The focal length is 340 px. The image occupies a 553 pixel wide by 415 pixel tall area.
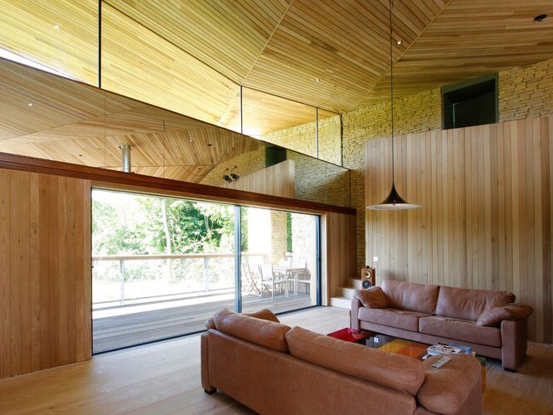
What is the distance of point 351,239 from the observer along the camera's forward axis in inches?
355

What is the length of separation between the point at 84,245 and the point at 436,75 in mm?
7315

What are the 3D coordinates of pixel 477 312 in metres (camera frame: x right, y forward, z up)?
(2.73, 4.71, -1.43)

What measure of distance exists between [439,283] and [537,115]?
383cm

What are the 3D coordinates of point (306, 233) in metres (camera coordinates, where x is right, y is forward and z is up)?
(0.80, 9.19, -0.71)

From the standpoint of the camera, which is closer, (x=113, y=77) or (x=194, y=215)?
(x=113, y=77)

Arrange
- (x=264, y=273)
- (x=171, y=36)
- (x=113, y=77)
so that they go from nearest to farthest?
1. (x=171, y=36)
2. (x=113, y=77)
3. (x=264, y=273)

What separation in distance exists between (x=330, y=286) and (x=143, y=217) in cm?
507

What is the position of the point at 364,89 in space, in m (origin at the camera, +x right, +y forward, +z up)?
(2.01, 7.86, 2.73)

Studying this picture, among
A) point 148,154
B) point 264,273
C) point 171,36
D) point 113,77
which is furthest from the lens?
point 264,273

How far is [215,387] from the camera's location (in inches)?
125

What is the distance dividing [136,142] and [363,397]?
4.25 metres

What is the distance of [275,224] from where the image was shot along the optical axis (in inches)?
393

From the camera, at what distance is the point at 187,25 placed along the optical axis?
550 centimetres

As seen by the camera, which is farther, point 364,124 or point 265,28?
point 364,124

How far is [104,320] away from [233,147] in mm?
4015

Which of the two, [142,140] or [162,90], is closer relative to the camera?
[142,140]

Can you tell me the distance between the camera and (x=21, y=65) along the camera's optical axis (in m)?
3.75

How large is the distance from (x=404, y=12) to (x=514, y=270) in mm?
4318

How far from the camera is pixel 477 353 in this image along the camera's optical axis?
4256 mm

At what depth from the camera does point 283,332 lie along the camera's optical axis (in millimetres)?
2602

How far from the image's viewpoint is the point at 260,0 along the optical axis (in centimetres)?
461

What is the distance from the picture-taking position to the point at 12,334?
351 cm
